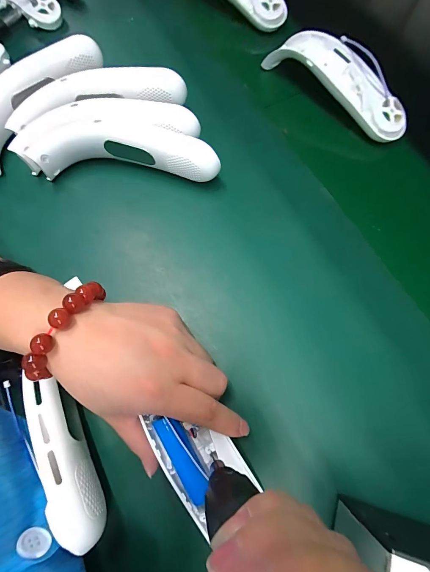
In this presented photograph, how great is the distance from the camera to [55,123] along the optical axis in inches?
12.11

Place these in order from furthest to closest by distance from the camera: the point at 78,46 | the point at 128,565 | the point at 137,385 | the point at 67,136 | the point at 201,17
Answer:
1. the point at 201,17
2. the point at 78,46
3. the point at 67,136
4. the point at 128,565
5. the point at 137,385

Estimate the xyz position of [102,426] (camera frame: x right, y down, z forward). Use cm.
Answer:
(-10.2, 12.8, 26.0)

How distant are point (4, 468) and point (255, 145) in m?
0.385

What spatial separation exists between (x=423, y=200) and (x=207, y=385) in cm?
36.2

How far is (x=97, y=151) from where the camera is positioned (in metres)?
0.325

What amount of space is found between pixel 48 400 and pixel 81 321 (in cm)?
7.9

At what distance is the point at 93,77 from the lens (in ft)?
1.052

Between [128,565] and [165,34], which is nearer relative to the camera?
[128,565]

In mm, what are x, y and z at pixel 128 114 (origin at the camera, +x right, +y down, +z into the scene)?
(-91, -181, 302)

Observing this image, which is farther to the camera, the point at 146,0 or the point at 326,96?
the point at 146,0

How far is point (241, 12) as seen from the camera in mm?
404

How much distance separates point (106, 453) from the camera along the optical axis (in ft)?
0.843

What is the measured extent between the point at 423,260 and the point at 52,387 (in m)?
0.484

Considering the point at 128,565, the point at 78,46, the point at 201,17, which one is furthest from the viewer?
the point at 201,17

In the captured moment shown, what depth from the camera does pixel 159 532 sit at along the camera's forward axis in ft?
0.776

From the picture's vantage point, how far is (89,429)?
0.839 feet

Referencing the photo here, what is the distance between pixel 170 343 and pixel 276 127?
1.017ft

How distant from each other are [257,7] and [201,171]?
0.302 meters

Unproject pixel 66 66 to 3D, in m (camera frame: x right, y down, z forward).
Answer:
(-0.176, -0.261, 0.340)

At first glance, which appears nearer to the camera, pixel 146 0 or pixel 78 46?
pixel 78 46

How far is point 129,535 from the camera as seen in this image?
0.234 meters

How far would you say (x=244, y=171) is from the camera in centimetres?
34.3
